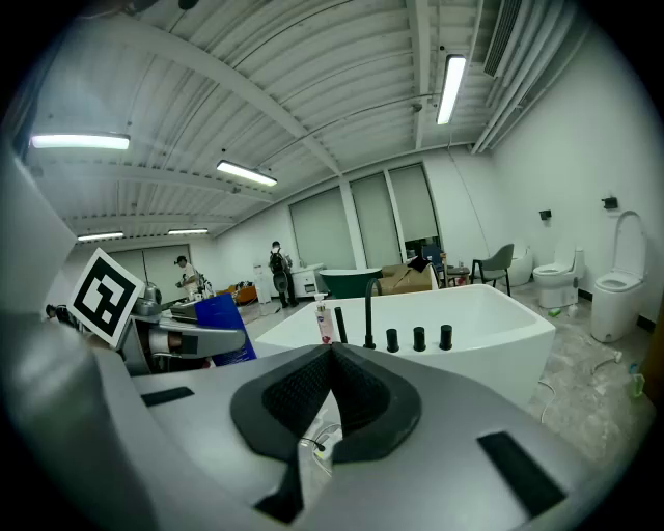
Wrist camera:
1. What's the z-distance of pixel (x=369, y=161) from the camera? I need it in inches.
111.1 in
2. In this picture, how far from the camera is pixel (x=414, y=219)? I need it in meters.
2.953 m
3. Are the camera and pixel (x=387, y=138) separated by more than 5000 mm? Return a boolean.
False
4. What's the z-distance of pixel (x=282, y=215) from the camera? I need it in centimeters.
406.0 cm
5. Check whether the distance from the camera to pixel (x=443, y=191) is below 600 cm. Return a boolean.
True
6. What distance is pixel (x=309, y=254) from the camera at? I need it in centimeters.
401.2 cm
